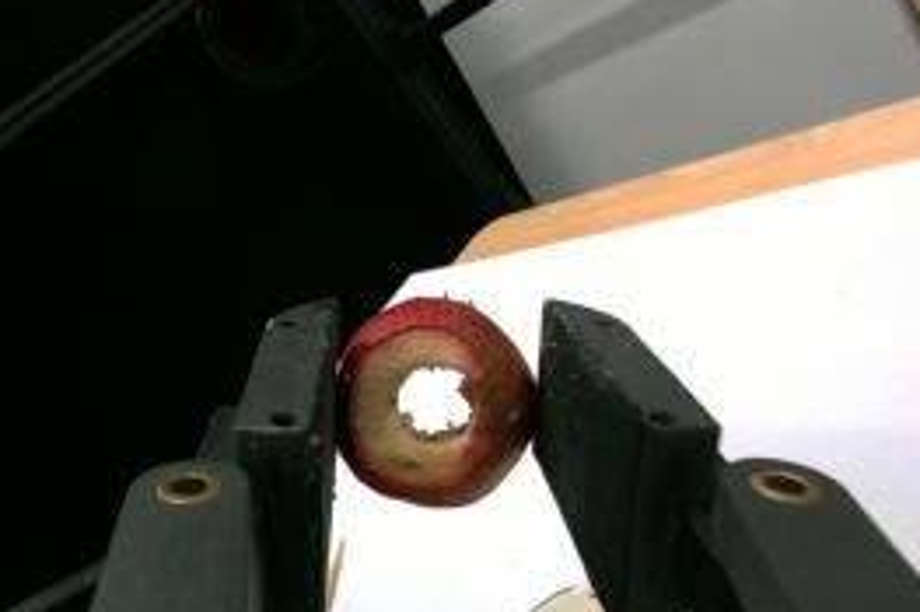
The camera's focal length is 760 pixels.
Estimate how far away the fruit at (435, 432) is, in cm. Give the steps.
True size ≈ 2.3 cm
Endpoints: (435, 299), (435, 505)
Apparent size = 505 - 299 = 206 px
Distance from the camera = focal length × true size / apparent size = 760 × 2.3 / 206 = 8.5 cm
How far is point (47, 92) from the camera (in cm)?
124.7
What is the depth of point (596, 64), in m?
1.61
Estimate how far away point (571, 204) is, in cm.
59.8
